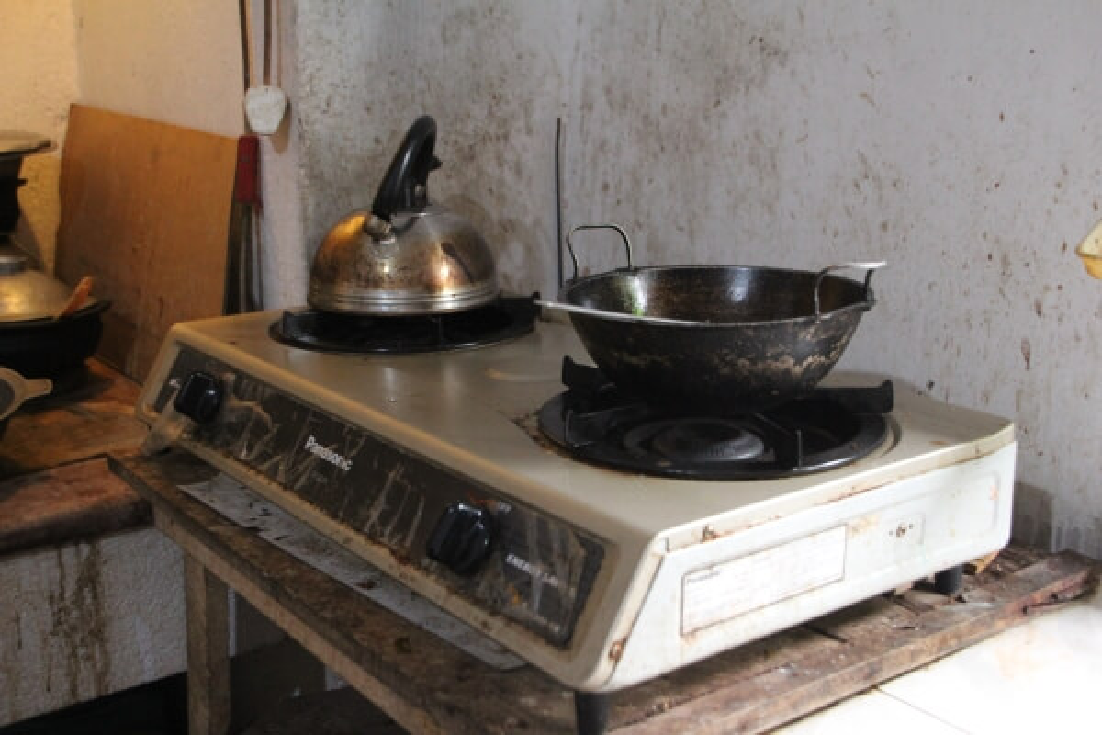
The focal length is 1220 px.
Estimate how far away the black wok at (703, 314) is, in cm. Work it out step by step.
Edges: (559, 297), (850, 340)
Real size ≈ 23.2 cm
Apparent size = √((850 − 559)² + (340 − 297)²) = 294 px
Distance from the camera = focal length × real size ÷ apparent size = 1220 × 23.2 ÷ 294 = 96.3 cm
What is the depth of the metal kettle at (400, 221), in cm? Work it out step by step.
Edges: (419, 116), (419, 315)
Real size ≈ 22.5 cm
Apparent size = 315 − 116 = 199 px
Distance from the camera = focal length × real size ÷ apparent size = 1220 × 22.5 ÷ 199 = 137.9 cm
